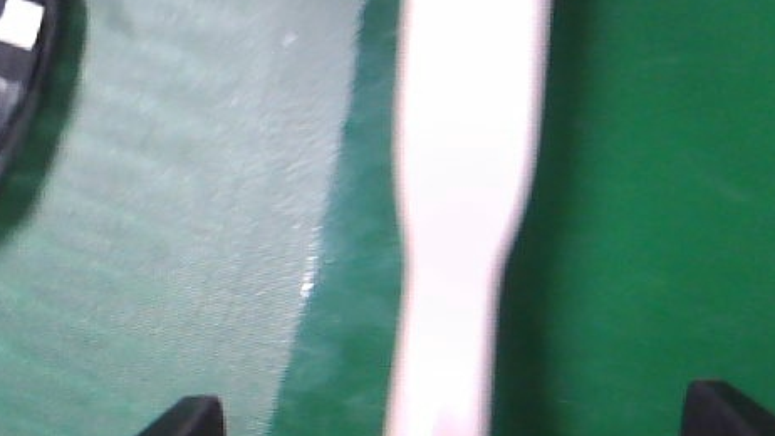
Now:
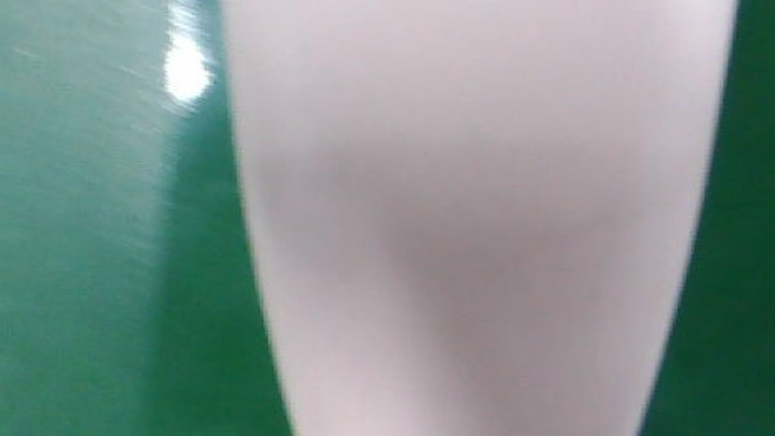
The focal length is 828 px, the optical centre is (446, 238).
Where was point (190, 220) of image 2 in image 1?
[332, 246]
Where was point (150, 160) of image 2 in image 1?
[309, 194]
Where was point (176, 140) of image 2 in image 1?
[333, 181]
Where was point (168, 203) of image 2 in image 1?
[317, 231]
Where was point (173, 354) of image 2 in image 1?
[297, 360]
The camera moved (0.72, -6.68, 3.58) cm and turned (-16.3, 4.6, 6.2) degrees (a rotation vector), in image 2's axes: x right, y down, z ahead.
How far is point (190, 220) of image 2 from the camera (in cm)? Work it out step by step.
Same point in image 1: (332, 246)
Lens distortion: small
Without the rotation = (332, 246) rotated by (16.3, -4.6, -6.2) degrees = (246, 20)
Parallax in y = 20 - 220 = -200 px
Pixels from centre = 20 - 238 = -218 px
Depth = (focal length · move down - pixels from centre · move ahead) / parallax = (828 · (-6.68) - (-218) · 3.58) / (-200) = (-5531.04 - (-780.44)) / (-200) = -4750.6 / (-200) = 23.8 cm
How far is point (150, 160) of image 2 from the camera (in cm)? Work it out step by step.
Same point in image 1: (309, 194)
Lens distortion: small
Without the rotation = (309, 194) rotated by (16.3, -4.6, -6.2) degrees = (212, -35)
Parallax in y = -35 - 160 = -195 px
Pixels from centre = -35 - 238 = -273 px
Depth = (focal length · move down - pixels from centre · move ahead) / parallax = (828 · (-6.68) - (-273) · 3.58) / (-195) = (-5531.04 - (-977.34)) / (-195) = -4553.7 / (-195) = 23.4 cm
